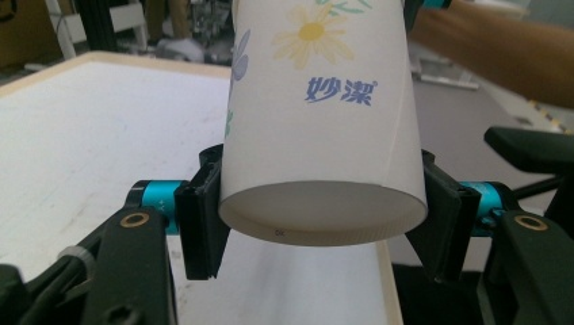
Prompt: Depth reading at the cup seen at 318,122 in mm? Reply in plain English.
Response: That's 69 millimeters.

Prompt: Range to point 498,137 in mm? Reply in plain English.
Response: 351 millimeters, roughly.

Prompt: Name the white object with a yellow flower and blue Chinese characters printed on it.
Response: a paper cup

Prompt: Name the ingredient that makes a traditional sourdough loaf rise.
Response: sourdough starter (wild yeast)

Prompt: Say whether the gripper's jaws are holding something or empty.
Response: holding something

Prompt: I want to know how far point 133,121 is from the camera. Report lengths in mm. Reply in plain English.
Response: I'd estimate 393 millimeters.

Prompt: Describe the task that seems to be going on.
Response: gripping and moving a paper cup

